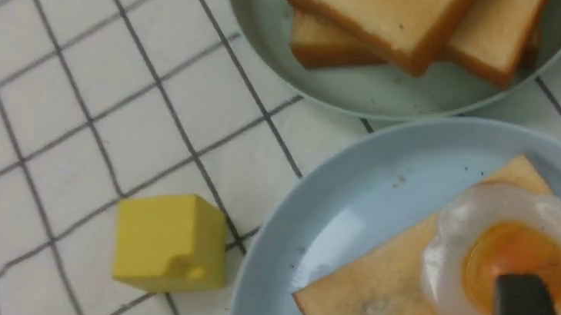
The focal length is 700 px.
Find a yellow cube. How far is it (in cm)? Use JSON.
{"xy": [169, 252], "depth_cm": 29.4}
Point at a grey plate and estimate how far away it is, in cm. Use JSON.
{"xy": [399, 174], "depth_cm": 32.2}
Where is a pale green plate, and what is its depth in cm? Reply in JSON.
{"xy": [375, 93], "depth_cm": 33.6}
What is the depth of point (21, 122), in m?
0.37
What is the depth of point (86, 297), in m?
0.33
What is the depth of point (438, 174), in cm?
32.0
